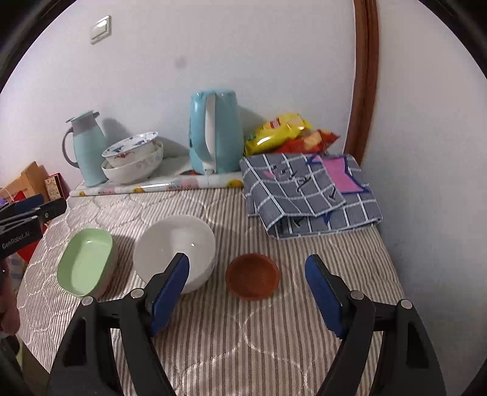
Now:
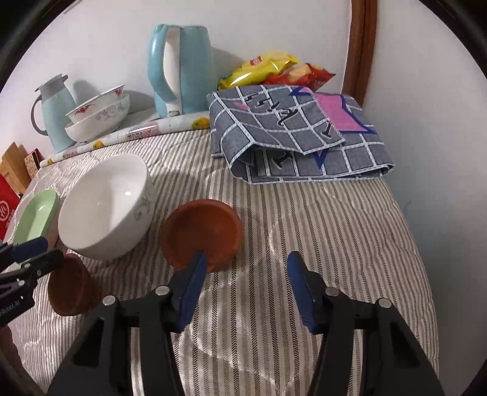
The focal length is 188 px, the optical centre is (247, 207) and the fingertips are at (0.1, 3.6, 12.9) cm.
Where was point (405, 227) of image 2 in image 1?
[389, 263]
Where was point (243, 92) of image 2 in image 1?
[269, 160]
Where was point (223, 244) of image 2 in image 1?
[266, 283]
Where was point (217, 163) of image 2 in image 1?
[252, 221]
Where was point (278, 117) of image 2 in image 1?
[296, 184]
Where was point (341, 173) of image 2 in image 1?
[341, 227]
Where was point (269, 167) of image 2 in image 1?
[291, 227]
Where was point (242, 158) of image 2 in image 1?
[275, 224]
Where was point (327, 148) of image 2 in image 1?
[332, 209]
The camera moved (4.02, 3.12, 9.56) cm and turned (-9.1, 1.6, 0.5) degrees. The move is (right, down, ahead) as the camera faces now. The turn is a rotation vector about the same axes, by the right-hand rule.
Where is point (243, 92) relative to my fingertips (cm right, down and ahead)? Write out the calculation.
Same point in image 1: (269, 160)
Lens distortion: too large to triangulate
Depth by eye ≈ 26.1 cm
Right of the camera ≈ -0.7 cm
Down from the camera ≈ -18.5 cm
Offset = (right, down, depth) − fingertips = (-0.7, -18.5, 26.1) − (0.1, 3.6, 12.9) = (-0.8, -22.1, 13.2) cm
Between the fingers? no
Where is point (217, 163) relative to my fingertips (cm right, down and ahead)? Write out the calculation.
Same point in image 1: (252, 221)
Lens distortion: small
Without the rotation = (252, 221) rotated by (9.1, -1.6, -0.5) degrees = (247, 191)
Shift in x = 247 − 217 = 30 px
Pixels from centre = 247 − 247 = 0 px
Depth = (focal length × move right − pixels from centre × move ahead) ÷ shift = (188 × 4.02 − 0 × 9.56) ÷ 30 = (755.76 − 0) ÷ 30 = 755.76 ÷ 30 = 25.2 cm
Right of the camera ≈ -4.2 cm
Down from the camera ≈ -6.0 cm
Offset = (right, down, depth) − fingertips = (-4.2, -6.0, 25.2) − (0.1, 3.6, 12.9) = (-4.3, -9.6, 12.3) cm
Between the fingers? no
